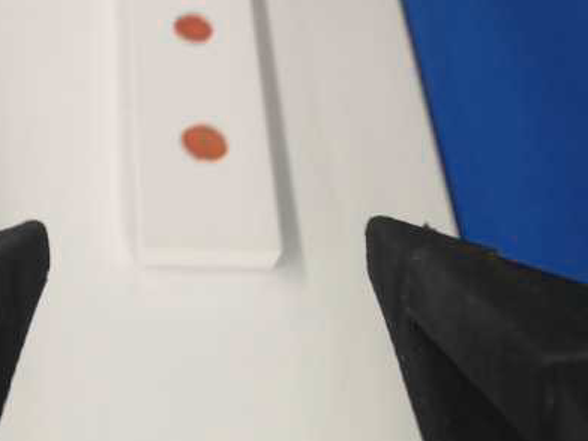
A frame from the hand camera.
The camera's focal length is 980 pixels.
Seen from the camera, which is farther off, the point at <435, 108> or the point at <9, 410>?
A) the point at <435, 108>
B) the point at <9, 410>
A)
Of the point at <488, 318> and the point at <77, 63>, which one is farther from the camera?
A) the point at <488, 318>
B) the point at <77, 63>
B)
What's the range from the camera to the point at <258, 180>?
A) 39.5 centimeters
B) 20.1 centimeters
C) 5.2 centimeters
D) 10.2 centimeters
A)
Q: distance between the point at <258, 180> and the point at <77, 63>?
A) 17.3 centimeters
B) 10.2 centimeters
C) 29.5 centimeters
B)
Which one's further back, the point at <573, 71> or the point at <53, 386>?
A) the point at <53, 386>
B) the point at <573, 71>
B)
